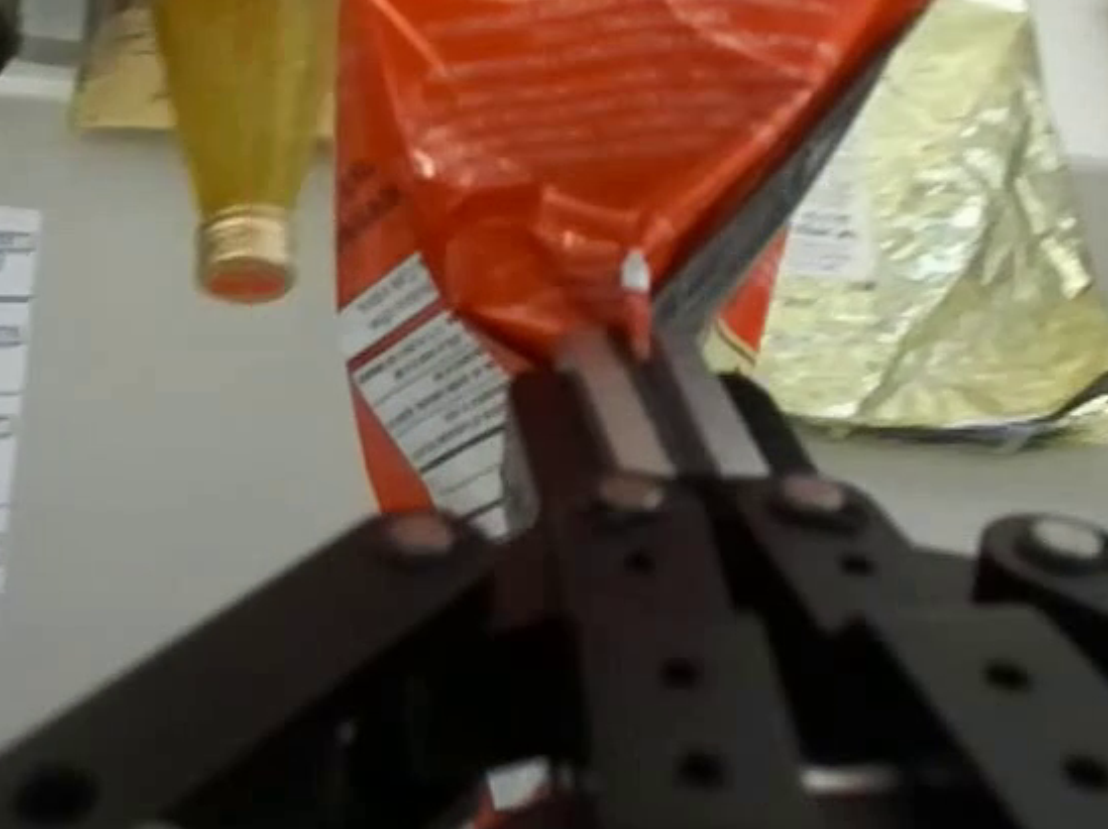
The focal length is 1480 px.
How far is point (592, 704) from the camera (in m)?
0.096
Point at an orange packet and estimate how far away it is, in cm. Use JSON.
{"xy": [614, 61], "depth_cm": 16.0}
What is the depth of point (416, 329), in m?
0.174
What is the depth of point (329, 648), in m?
0.107
